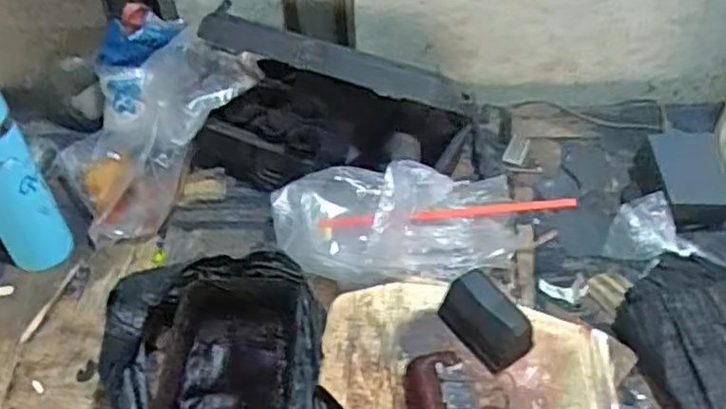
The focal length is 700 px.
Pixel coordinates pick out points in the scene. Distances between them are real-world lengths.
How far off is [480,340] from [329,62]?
1.028 ft

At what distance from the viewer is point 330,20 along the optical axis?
3.046ft

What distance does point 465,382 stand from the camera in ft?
1.835

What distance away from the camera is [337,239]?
0.674 metres

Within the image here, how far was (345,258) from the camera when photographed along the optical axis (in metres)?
0.647

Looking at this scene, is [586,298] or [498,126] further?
[498,126]

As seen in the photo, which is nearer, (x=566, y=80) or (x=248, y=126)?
(x=248, y=126)

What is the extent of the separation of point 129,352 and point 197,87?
307 millimetres

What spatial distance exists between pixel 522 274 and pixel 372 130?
8.48 inches

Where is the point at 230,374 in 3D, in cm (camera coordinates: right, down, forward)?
(-12.2, 15.5, 64.0)

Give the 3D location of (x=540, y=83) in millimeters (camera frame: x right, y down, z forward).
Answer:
(252, -173, 994)

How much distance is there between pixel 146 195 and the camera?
0.776 metres

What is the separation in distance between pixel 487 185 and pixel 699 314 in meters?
0.219

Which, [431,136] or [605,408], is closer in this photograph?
[605,408]

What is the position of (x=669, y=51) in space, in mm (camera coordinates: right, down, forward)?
(423, -211, 964)

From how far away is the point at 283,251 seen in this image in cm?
69.0

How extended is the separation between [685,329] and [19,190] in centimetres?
63.0

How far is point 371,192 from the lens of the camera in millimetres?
698

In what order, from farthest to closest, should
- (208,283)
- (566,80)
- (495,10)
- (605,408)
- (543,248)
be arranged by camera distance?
(566,80)
(495,10)
(543,248)
(208,283)
(605,408)

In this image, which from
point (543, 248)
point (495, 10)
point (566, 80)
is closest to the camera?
point (543, 248)

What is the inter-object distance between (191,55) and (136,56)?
0.209ft

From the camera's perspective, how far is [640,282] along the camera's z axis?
2.355 ft

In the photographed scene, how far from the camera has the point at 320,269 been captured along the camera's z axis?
0.678 metres
